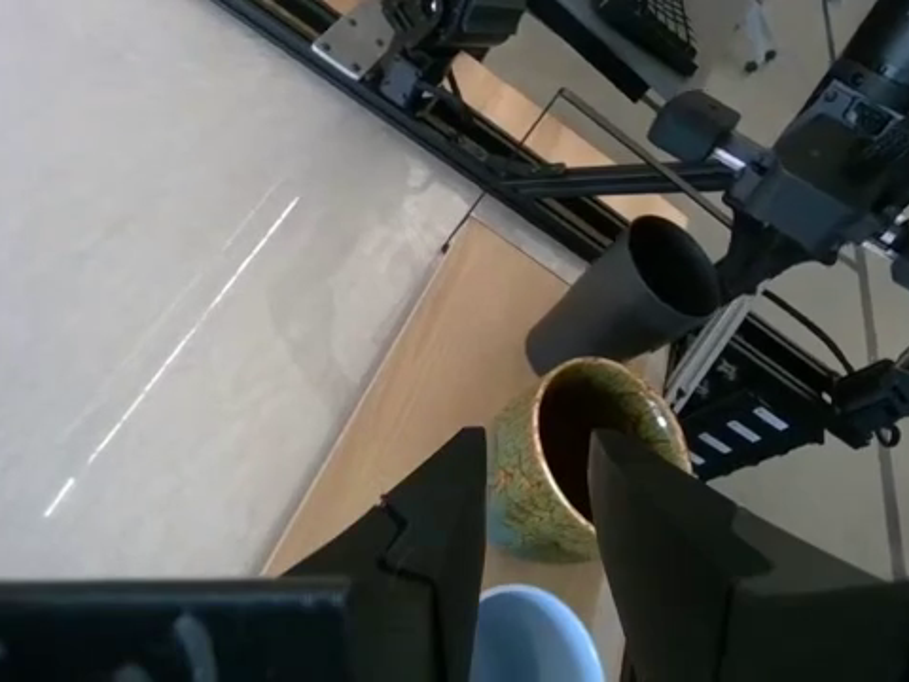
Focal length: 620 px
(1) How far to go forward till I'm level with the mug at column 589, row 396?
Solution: 223 mm
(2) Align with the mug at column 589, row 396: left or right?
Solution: Right
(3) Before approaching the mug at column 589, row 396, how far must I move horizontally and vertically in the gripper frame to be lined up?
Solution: 49 mm right, 91 mm down
